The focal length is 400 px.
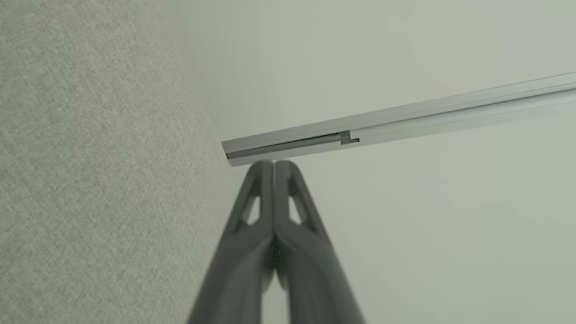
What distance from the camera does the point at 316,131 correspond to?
2.415ft

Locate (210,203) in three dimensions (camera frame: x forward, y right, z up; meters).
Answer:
(0.363, -0.071, -0.038)

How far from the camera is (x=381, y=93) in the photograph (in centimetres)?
68.5

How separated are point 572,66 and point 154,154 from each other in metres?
0.667

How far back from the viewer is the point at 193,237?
318 mm

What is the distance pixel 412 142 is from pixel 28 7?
2.135 feet

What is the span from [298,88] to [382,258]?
416mm

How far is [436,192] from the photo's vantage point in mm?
776

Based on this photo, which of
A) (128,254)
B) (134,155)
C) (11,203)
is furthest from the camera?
(134,155)

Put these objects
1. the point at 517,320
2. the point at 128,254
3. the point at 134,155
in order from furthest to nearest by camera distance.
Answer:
the point at 517,320, the point at 134,155, the point at 128,254

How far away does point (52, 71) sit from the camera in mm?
204

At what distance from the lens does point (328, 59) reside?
0.663m

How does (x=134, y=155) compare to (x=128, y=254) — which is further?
(x=134, y=155)

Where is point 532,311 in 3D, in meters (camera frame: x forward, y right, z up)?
(0.870, 0.530, -0.325)

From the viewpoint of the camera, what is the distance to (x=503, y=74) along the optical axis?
64.9 centimetres

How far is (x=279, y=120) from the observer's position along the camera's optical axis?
2.398 ft

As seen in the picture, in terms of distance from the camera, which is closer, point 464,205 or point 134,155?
point 134,155

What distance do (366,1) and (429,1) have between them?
0.312 ft

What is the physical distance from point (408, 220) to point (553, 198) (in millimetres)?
269

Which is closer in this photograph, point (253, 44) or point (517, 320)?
point (253, 44)

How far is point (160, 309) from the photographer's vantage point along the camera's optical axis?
0.853 ft

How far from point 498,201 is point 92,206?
75.0 centimetres

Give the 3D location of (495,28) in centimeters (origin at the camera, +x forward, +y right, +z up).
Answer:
(61.2, 32.3, 20.9)
